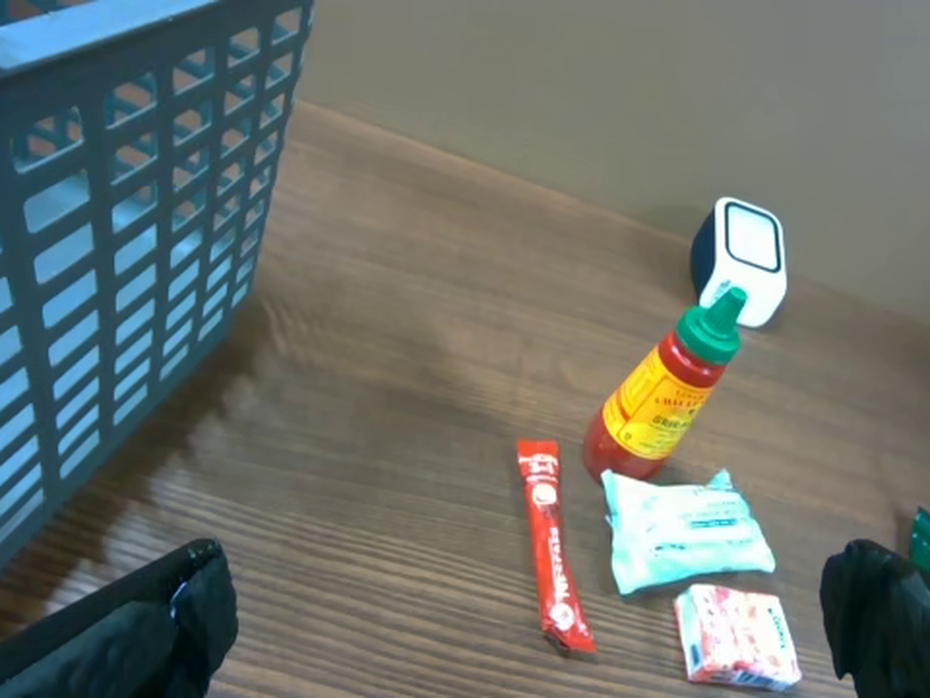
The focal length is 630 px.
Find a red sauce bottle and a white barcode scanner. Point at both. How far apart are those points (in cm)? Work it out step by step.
Red sauce bottle: at (646, 415), depth ≈ 43.4 cm
White barcode scanner: at (737, 249), depth ≈ 68.4 cm
Gap in the image plane ≈ 21.1 cm
Depth gap = 68.4 - 43.4 = 25.0 cm
Total distance = sqrt(gap in the image plane^2 + depth gap^2) = sqrt(21.1^2 + 25.0^2) = 32.7 cm
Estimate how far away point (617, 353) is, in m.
0.597
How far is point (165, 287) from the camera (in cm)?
30.3
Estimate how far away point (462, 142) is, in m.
0.746
